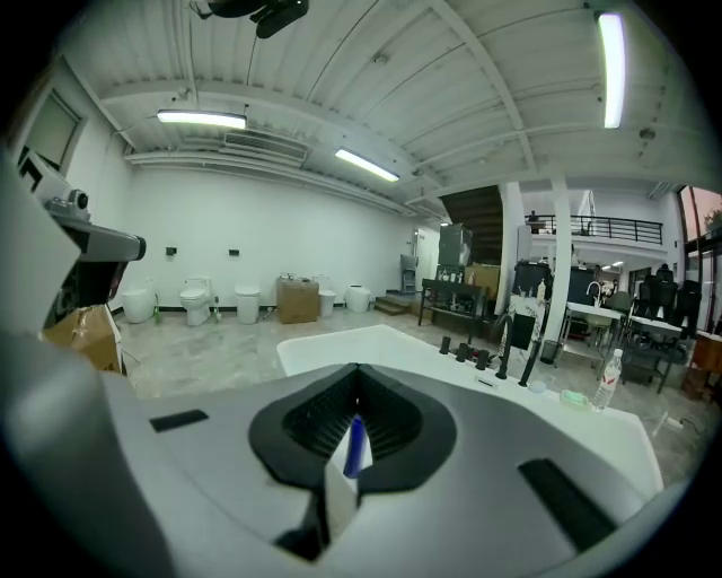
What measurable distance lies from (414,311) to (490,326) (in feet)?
4.988

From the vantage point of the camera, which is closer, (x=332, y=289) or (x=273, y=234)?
(x=273, y=234)

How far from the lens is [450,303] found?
279.8 cm

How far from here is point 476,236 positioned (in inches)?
138.73

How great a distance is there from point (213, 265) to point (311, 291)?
1848 mm

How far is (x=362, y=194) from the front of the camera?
10.804ft

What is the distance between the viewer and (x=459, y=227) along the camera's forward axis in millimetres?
2904

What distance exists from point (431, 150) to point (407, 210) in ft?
6.124

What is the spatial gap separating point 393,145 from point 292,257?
259.3 centimetres

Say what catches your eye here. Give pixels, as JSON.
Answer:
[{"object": "bottle", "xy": [355, 445]}]

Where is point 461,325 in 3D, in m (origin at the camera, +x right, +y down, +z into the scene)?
(1.722, 0.721, 2.613)

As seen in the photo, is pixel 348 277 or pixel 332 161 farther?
pixel 348 277

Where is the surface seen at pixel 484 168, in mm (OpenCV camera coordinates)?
(2065, -1917, 2150)

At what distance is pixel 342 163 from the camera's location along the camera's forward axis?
2.723 m

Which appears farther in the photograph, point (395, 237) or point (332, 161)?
point (395, 237)

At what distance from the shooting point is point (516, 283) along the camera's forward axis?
2.081m

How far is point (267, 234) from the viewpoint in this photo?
111.66 inches

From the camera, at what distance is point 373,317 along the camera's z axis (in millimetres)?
3194
